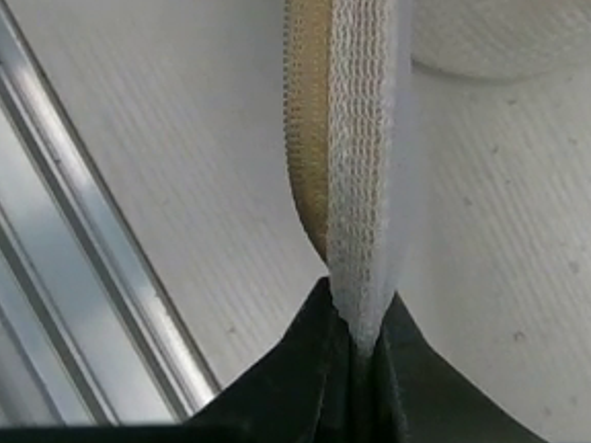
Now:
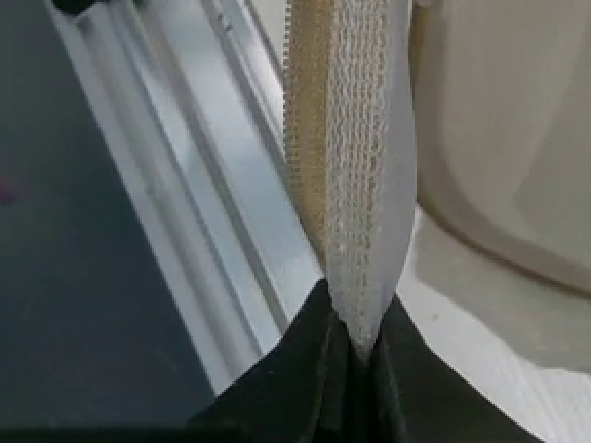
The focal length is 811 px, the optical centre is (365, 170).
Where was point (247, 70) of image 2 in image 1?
[22, 108]
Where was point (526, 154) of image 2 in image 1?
hidden
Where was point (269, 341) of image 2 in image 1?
[60, 384]
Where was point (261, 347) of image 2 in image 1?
[51, 392]
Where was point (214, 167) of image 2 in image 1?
out of view
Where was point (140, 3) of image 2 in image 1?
out of view
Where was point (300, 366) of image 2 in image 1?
on the gripper
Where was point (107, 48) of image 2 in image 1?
out of view
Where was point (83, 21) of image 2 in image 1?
out of view
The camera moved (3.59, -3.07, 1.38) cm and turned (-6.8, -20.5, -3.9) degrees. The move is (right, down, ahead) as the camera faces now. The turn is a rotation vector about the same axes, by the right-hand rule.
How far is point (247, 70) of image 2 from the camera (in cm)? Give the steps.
In image 1: (22, 108)
Lens distortion: small
Without the rotation = (22, 108) rotated by (6.8, 20.5, 3.9) degrees = (336, 5)
Shift in x = 336 − 247 = 89 px
Pixels from centre = 336 − 365 = -29 px
Depth = (focal length × move right − pixels from centre × move ahead) / shift = (811 × 3.59 − (-29) × 1.38) / 89 = (2911.49 − (-40.02)) / 89 = 2951.51 / 89 = 33.2 cm
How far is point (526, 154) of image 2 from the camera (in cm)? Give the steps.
In image 1: hidden, so can't triangulate
Estimated depth ≈ 24.8 cm
